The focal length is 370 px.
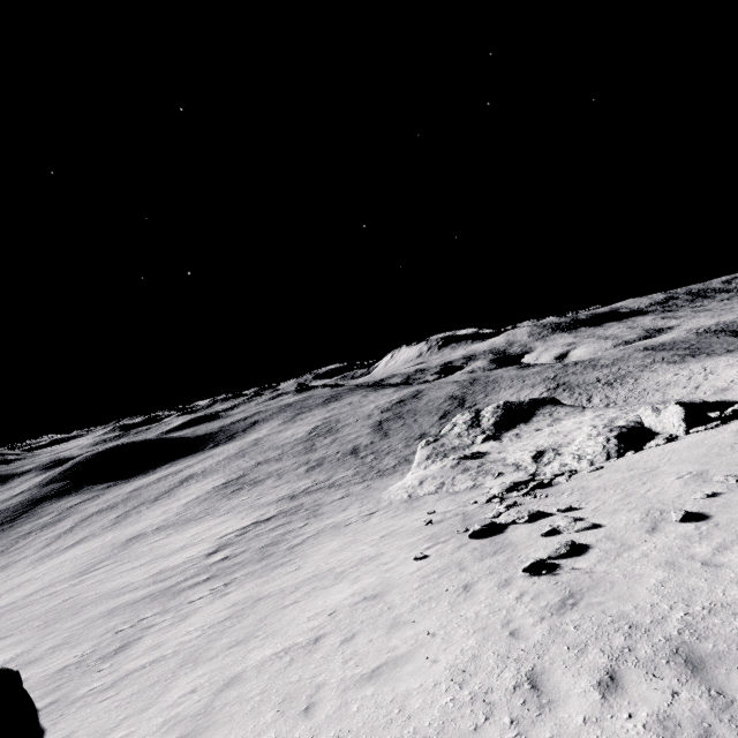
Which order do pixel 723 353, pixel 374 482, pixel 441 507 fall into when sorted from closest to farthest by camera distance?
pixel 441 507 < pixel 374 482 < pixel 723 353

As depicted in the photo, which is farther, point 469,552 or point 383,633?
point 469,552

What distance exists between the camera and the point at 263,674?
876 cm

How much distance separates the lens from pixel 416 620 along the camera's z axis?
8.92 meters

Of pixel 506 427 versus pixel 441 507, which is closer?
pixel 441 507

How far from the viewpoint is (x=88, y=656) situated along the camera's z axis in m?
14.2

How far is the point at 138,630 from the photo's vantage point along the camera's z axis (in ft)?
50.7

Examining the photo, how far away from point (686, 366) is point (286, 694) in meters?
69.6

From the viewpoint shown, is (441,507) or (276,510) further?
(276,510)

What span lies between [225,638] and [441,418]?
61265 millimetres

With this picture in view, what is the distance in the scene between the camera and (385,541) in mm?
17906

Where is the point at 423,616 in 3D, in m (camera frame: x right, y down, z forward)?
(1.34, 6.06, 9.04)

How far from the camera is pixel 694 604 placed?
6289mm

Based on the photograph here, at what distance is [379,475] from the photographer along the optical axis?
43844mm

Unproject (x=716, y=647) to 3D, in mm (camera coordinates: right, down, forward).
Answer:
(4969, 3980, 5273)

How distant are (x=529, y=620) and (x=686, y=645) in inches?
102

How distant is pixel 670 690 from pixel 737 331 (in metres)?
107

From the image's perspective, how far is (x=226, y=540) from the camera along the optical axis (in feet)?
98.9

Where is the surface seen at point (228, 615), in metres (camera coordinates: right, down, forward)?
(-5.30, 9.31, 13.96)

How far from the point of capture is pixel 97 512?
76188 millimetres

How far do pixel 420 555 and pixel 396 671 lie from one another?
22.1 ft

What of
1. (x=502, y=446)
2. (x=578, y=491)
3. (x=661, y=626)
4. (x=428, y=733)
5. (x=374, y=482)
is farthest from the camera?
(x=374, y=482)

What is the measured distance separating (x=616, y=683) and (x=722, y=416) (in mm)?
25810
